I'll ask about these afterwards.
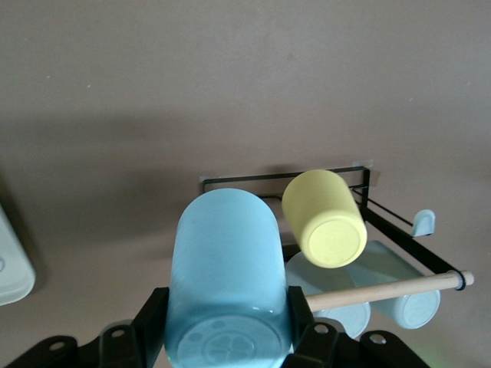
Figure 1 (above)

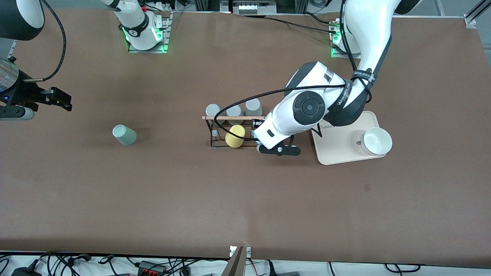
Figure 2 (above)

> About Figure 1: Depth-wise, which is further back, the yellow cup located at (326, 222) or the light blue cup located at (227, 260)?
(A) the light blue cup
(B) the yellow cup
B
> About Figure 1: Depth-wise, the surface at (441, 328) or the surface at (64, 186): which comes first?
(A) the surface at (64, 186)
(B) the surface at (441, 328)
A
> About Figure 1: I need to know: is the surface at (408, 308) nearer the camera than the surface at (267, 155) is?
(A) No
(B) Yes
B
